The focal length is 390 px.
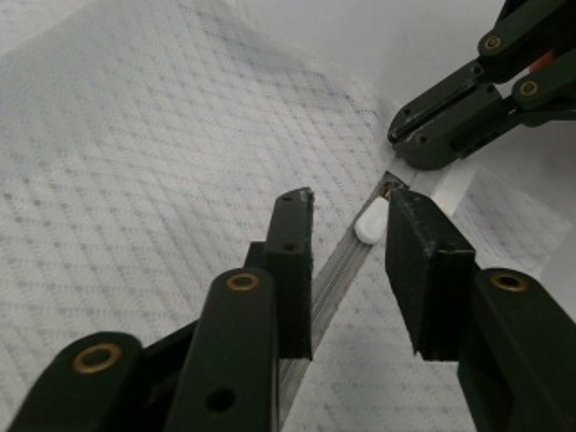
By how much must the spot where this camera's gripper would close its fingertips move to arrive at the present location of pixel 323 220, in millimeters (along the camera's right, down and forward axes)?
(-4, -5, 29)

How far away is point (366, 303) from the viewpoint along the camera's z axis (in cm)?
13.2

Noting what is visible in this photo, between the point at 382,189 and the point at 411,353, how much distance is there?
6.1 cm

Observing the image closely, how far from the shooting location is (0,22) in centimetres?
14.5

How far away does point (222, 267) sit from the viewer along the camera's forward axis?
0.419 ft

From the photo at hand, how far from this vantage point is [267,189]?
14.2 cm

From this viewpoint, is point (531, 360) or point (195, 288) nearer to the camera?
point (531, 360)

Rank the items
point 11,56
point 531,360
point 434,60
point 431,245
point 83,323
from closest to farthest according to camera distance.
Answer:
point 531,360 < point 431,245 < point 83,323 < point 11,56 < point 434,60

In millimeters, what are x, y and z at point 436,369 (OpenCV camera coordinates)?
(50, 52, 128)

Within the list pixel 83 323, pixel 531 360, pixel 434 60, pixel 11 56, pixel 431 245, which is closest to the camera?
pixel 531 360

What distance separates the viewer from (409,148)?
0.455 feet

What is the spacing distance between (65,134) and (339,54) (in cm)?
11.7

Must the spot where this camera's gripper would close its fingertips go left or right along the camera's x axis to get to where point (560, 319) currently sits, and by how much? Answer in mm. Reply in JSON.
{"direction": "right", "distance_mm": 24}

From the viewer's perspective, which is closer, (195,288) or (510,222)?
(195,288)

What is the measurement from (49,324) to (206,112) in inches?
3.41

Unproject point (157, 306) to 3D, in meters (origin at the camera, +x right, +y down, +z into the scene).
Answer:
(-0.039, 0.027, 0.119)

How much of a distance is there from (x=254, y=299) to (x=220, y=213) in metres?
0.073

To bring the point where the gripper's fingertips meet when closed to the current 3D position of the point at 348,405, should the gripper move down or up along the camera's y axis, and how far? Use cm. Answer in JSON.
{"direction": "down", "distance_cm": 5.2}

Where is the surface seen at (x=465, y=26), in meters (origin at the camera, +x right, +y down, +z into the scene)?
(0.095, -0.101, 0.202)

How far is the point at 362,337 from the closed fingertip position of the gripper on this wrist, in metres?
0.038

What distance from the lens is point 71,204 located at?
0.412 ft

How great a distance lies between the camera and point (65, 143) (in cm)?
13.3

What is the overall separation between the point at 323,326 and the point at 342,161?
6.4cm

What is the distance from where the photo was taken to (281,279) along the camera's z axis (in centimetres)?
7.5

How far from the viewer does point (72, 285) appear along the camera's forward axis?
4.60 inches

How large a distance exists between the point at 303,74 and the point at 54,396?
0.479 ft
